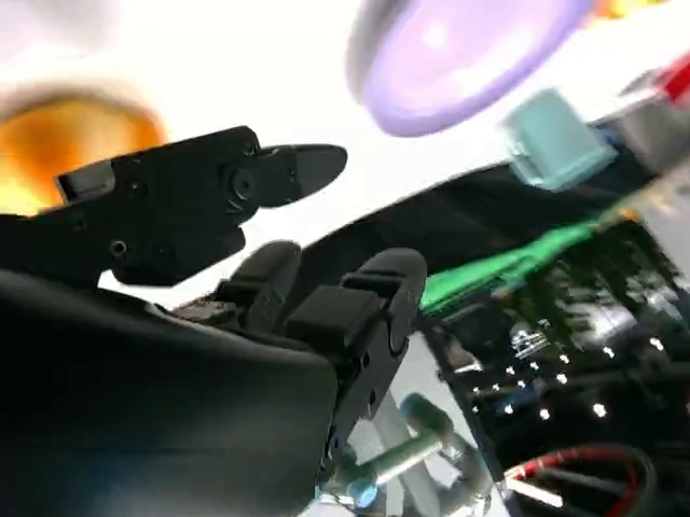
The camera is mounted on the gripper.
How far is the spot at pixel (506, 212) from me, looking through this camera, in millimetres? A rough figure will do.
Around 953 mm.

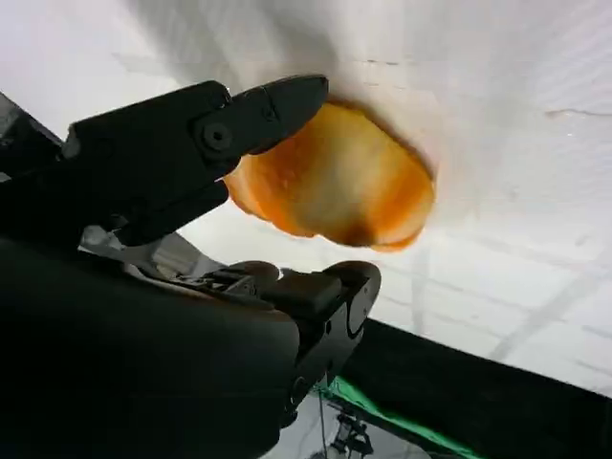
How far is the spot at pixel (539, 57) from me, looking through this camera, in millimetres? A rough figure will do.
Around 105 mm.

